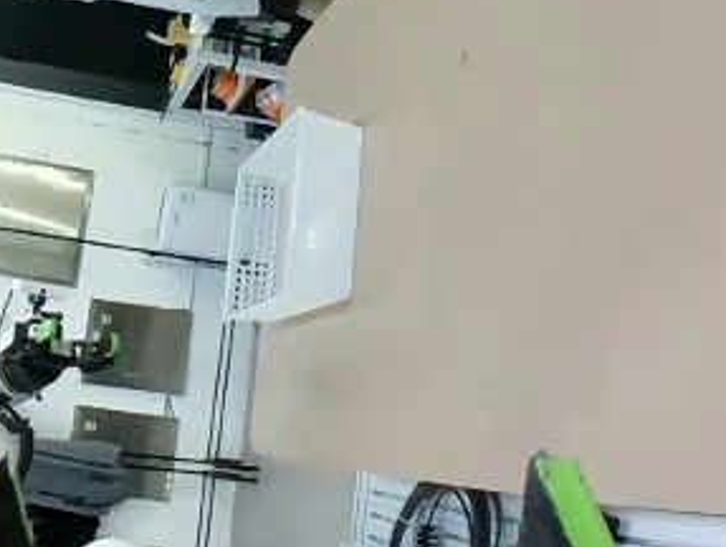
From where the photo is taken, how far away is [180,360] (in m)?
4.19

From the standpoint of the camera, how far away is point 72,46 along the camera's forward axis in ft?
13.82

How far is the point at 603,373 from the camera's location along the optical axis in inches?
21.38

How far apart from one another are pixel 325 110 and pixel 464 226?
452mm

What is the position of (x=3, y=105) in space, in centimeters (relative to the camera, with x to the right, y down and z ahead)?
(-170.1, -78.9, 407.6)

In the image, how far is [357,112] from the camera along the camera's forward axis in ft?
3.38

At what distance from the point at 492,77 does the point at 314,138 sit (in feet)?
0.99

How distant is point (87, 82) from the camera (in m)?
4.22

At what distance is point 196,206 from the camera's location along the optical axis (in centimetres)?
418.3

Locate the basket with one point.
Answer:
[294, 226]

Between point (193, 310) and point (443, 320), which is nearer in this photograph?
point (443, 320)

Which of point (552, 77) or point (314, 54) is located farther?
point (314, 54)

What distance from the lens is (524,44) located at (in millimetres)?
684

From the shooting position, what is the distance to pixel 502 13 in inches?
28.53

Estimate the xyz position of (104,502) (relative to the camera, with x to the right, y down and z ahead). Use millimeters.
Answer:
(-1116, 1026, 3864)

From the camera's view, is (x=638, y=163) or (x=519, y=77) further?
(x=519, y=77)

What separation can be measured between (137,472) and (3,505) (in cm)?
415.6

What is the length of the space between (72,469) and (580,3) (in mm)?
3658
